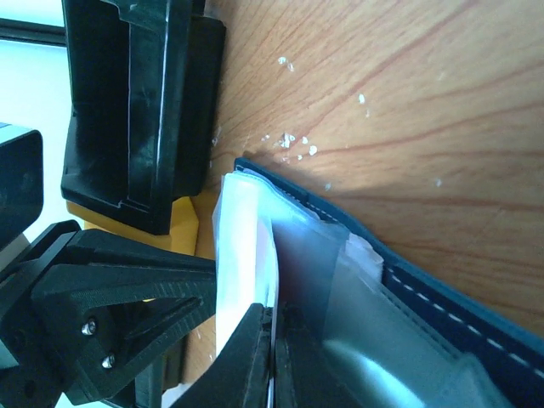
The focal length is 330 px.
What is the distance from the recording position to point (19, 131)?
0.134 metres

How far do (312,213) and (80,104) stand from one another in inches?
10.30

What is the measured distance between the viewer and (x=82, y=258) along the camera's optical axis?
0.160 meters

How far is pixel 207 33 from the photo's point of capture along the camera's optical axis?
15.5cm

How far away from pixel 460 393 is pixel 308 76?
87mm

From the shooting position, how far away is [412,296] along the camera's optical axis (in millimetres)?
70

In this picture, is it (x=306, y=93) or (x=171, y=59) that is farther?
(x=171, y=59)

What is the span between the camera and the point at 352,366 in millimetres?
88

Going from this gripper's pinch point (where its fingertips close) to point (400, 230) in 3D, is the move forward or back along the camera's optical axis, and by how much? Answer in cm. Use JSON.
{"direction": "back", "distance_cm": 2.4}

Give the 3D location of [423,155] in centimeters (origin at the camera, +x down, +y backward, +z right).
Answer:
(-0.9, -6.6, 3.0)

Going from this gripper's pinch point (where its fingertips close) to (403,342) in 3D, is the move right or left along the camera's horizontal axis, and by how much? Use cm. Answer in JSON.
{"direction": "right", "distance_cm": 2.8}

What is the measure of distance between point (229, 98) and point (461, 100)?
12.2cm

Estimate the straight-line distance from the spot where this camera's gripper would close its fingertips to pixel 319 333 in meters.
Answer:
0.016

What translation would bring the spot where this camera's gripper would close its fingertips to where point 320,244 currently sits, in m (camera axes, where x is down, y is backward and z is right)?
(-0.020, -0.002, 0.013)

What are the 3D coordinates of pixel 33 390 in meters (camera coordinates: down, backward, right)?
(0.076, -0.133, -0.096)

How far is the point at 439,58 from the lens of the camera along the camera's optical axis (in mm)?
61

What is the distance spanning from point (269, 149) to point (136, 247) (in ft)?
0.285

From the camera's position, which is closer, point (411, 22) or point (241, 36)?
point (411, 22)

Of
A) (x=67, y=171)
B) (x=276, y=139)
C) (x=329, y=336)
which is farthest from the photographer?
(x=67, y=171)

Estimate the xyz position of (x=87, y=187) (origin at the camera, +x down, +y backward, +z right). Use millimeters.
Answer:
(-9, -193, -107)

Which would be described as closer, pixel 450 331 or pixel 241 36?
pixel 450 331

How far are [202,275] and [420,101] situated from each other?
0.122 metres

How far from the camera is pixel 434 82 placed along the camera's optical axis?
0.062 m

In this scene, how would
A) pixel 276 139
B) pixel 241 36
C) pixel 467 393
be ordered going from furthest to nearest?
1. pixel 241 36
2. pixel 276 139
3. pixel 467 393

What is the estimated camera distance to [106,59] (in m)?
0.271

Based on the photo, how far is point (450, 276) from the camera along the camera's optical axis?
0.062 metres
